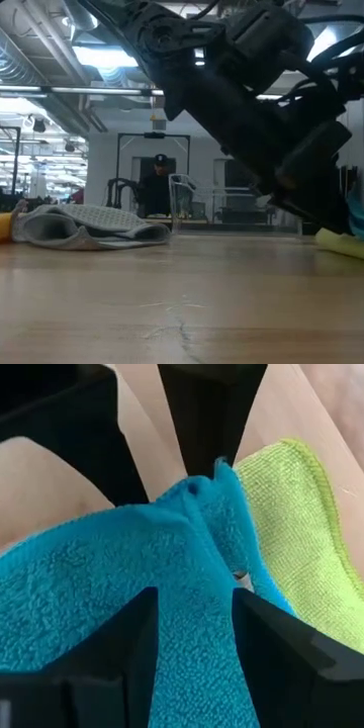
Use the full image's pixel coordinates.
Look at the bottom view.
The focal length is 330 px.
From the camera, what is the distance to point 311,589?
0.532 feet

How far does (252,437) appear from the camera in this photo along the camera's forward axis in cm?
17.0

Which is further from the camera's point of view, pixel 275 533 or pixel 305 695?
pixel 275 533

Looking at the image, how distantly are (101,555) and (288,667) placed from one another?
0.076 meters

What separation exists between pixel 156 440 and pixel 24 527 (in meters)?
0.069

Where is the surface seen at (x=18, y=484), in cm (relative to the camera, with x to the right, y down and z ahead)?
(-6.7, -2.6, 13.2)

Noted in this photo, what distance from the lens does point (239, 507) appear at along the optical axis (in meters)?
0.127

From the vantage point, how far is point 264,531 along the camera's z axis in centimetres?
15.5

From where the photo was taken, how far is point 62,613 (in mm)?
117

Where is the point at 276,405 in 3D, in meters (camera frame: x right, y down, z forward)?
(0.050, -0.075, 0.176)

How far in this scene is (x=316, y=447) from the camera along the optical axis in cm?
18.1

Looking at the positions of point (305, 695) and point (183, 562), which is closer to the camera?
point (305, 695)

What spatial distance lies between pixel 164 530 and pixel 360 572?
0.394 feet

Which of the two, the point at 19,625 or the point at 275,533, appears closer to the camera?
the point at 19,625

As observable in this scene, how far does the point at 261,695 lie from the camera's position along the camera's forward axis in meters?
0.084

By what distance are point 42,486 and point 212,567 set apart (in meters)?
0.078

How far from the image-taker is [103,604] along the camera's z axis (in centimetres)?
12.0

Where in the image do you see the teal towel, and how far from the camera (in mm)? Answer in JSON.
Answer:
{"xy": [192, 580], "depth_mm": 126}
